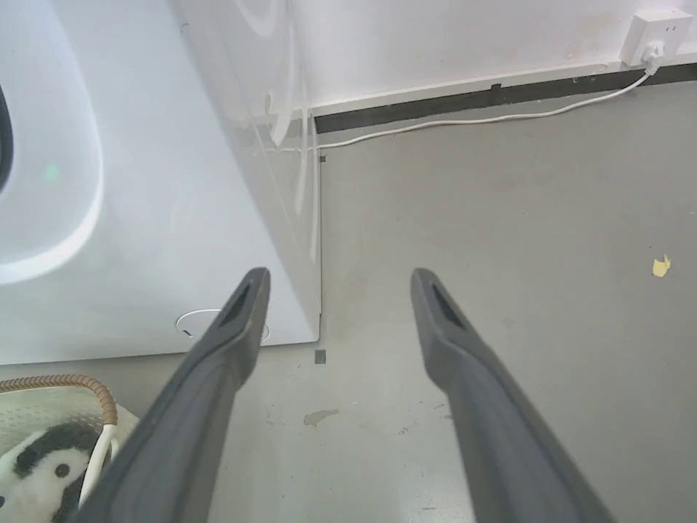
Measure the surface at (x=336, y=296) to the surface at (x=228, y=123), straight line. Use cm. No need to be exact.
Around 37 cm.
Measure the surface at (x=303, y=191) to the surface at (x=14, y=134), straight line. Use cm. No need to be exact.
Around 32 cm.
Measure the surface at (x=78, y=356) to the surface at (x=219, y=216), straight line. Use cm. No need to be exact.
Around 41 cm.
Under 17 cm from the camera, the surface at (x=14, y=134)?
No.
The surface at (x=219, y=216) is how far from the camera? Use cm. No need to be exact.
Around 28 cm.
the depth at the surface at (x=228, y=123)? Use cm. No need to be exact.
Around 22 cm.
